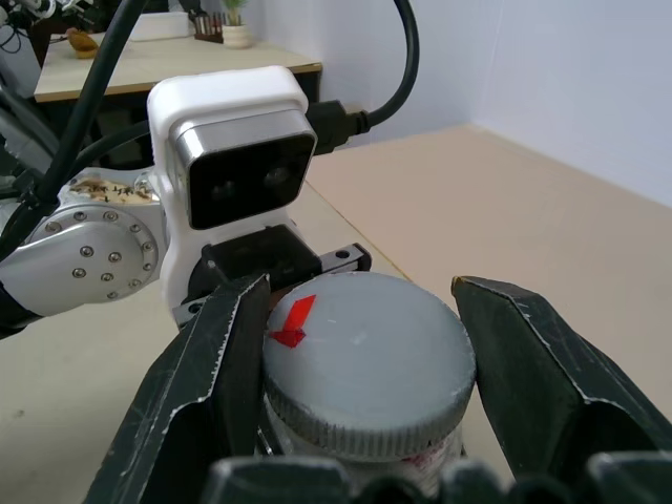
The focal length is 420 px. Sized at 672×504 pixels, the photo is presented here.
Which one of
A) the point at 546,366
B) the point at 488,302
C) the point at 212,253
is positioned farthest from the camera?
the point at 212,253

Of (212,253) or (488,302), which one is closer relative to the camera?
(488,302)

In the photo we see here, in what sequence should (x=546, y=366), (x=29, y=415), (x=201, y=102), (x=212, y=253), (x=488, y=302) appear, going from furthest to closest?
(x=29, y=415)
(x=212, y=253)
(x=201, y=102)
(x=488, y=302)
(x=546, y=366)

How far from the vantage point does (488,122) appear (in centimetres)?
80.0

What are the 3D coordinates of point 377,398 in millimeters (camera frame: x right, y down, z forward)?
(9, 27, 78)

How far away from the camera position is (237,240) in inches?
6.46

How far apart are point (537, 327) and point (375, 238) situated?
43.2cm

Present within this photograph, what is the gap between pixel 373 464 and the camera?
78mm

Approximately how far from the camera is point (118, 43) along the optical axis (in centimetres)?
11.9

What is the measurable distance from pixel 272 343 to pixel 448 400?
3.8 cm

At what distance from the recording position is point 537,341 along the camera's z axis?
0.218 ft

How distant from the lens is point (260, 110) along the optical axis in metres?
0.13

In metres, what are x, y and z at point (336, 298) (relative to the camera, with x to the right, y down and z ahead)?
(0.001, 0.011, 0.101)

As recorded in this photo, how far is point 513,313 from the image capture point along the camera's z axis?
0.07 m

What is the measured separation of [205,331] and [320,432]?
2.8cm

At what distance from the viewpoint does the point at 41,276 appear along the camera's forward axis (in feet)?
0.58

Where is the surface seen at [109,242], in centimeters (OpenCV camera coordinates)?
(-9.9, -0.5, 18.5)

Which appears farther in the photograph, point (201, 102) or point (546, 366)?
point (201, 102)

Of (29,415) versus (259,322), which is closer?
(259,322)

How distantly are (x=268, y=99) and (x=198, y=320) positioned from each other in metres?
0.08

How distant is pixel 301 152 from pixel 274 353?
0.07 metres

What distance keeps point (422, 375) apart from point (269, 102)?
3.58 inches

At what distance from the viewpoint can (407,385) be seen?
3.16 inches
